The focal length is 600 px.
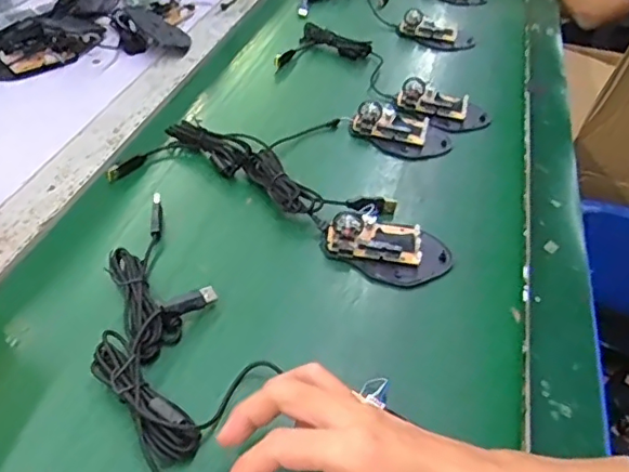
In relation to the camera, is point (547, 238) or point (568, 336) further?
point (547, 238)

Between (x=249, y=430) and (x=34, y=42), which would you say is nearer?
(x=249, y=430)

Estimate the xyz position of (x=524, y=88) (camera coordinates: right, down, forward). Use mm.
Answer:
(264, -186, 773)

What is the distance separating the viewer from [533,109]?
2.406ft

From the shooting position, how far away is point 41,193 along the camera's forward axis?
540 mm

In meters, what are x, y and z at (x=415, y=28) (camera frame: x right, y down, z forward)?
(0.143, -0.296, 0.870)

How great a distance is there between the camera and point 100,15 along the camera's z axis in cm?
80.7

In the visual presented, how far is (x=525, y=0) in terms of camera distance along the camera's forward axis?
3.407 ft

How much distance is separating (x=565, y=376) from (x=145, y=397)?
0.297 m

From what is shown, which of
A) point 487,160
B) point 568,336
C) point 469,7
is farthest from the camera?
point 469,7

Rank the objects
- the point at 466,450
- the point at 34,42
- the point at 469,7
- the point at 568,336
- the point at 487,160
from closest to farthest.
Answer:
the point at 466,450
the point at 568,336
the point at 487,160
the point at 34,42
the point at 469,7

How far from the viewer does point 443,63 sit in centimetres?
81.6

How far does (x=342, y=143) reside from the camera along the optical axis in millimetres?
644

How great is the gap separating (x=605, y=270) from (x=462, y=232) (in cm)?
29.2

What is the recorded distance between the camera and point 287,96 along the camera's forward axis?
742 millimetres

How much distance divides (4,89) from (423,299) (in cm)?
51.9

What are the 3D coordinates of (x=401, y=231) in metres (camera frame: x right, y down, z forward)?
(0.076, -0.004, 0.537)

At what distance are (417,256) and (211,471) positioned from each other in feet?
0.793

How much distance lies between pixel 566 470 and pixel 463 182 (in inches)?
13.52

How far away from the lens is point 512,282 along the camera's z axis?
1.714ft

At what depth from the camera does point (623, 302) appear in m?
0.763

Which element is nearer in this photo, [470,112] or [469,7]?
[470,112]

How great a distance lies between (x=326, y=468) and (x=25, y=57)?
0.629m
